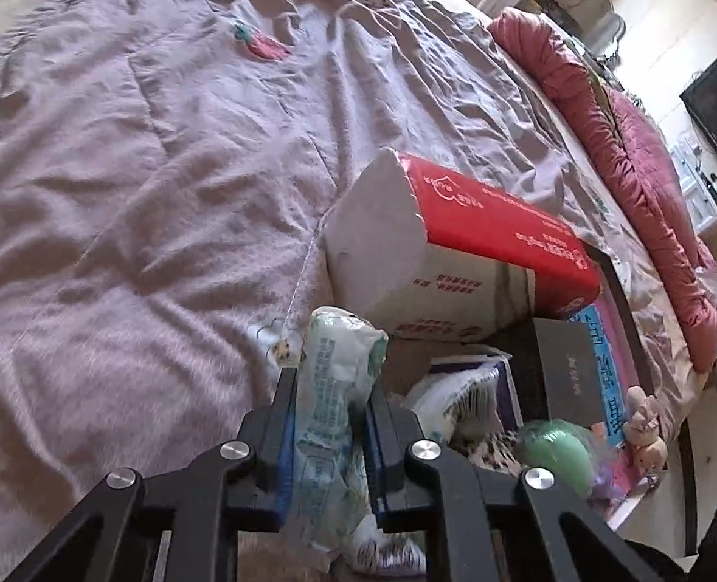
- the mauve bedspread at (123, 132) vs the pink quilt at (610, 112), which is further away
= pink quilt
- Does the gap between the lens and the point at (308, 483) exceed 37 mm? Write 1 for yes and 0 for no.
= 1
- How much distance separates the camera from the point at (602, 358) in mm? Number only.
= 350
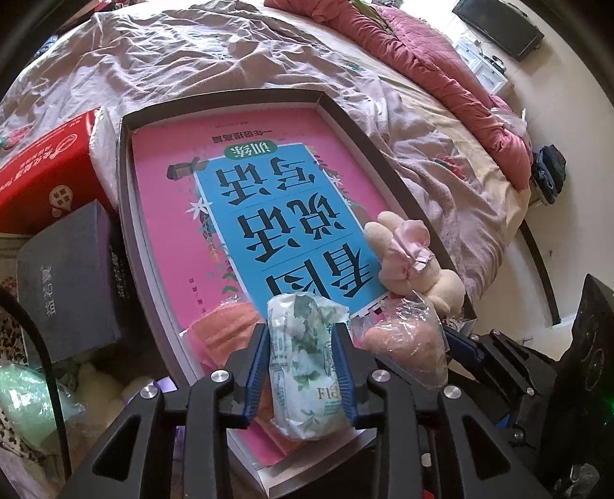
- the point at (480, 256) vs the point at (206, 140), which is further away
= point at (480, 256)
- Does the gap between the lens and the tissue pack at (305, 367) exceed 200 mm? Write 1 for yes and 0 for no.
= 0
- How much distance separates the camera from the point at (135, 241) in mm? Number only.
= 120
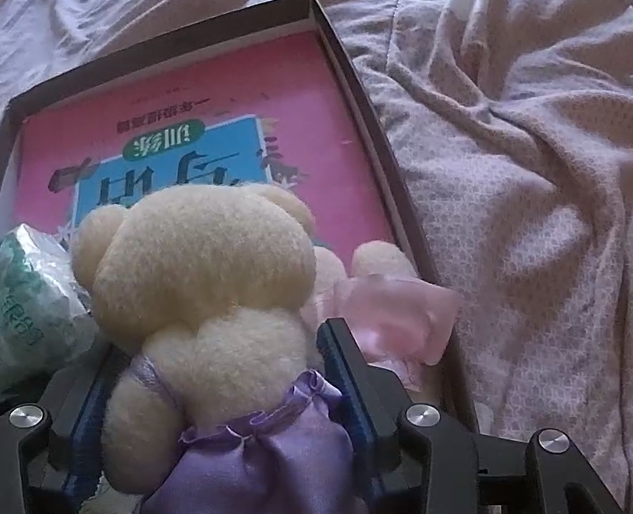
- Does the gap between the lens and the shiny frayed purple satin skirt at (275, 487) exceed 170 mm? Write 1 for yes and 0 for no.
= 0
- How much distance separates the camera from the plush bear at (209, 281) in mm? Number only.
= 91
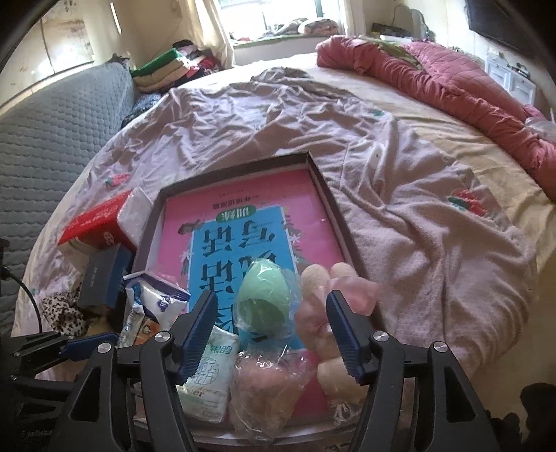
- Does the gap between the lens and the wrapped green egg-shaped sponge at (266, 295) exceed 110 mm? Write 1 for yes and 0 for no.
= 1
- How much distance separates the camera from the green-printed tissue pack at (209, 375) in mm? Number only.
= 129
